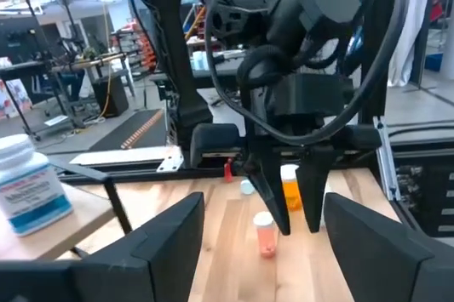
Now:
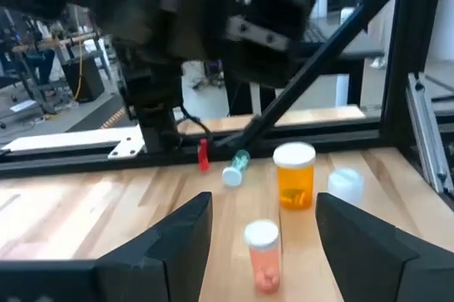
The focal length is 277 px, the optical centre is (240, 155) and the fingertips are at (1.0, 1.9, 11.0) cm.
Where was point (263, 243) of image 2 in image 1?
[264, 225]
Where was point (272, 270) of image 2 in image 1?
[271, 244]
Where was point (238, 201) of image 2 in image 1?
[251, 204]
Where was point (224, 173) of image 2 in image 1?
[241, 184]
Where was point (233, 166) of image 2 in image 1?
[248, 179]
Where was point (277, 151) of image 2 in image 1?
[282, 168]
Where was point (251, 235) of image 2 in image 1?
[258, 221]
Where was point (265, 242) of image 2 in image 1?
[265, 224]
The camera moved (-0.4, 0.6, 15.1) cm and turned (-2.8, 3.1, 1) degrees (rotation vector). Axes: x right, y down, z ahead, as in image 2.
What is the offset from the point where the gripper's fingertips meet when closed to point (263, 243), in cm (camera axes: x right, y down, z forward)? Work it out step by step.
In image 1: (264, 225)
Lens distortion: small
Without the rotation = (264, 225) rotated by (2.8, -3.1, -1) degrees = (250, 210)
Shift in y = 210 − 243 = -33 px
Pixels from centre = 210 − 155 = 55 px
Depth = (focal length × move down − pixels from centre × move ahead) / shift = (277 × 0.6 − 55 × 15.1) / (-33) = (166.2 − 830.5) / (-33) = -664.3 / (-33) = 20.1 cm
Right of the camera = (x − centre x) × depth / focal length = (263 − 240) × 20.1 / 277 = 1.7 cm
Down from the camera = (y − centre y) × depth / focal length = (243 − 155) × 20.1 / 277 = 6.4 cm
Offset = (right, down, depth) − fingertips = (1.7, 6.4, 20.1) − (1.0, 1.9, 11.0) = (0.7, 4.5, 9.1) cm
Between the fingers? no
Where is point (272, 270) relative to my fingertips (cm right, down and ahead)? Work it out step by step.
In image 1: (271, 244)
Lens distortion: small
Without the rotation = (271, 244) rotated by (2.8, -3.1, -1) degrees = (257, 228)
Shift in y = 228 − 270 = -42 px
Pixels from centre = 228 − 155 = 73 px
Depth = (focal length × move down − pixels from centre × move ahead) / shift = (277 × 0.6 − 73 × 15.1) / (-42) = (166.2 − 1102.3) / (-42) = -936.1 / (-42) = 22.3 cm
Right of the camera = (x − centre x) × depth / focal length = (272 − 240) × 22.3 / 277 = 2.6 cm
Down from the camera = (y − centre y) × depth / focal length = (270 − 155) × 22.3 / 277 = 9.3 cm
Offset = (right, down, depth) − fingertips = (2.6, 9.3, 22.3) − (1.0, 1.9, 11.0) = (1.6, 7.4, 11.3) cm
Between the fingers? no
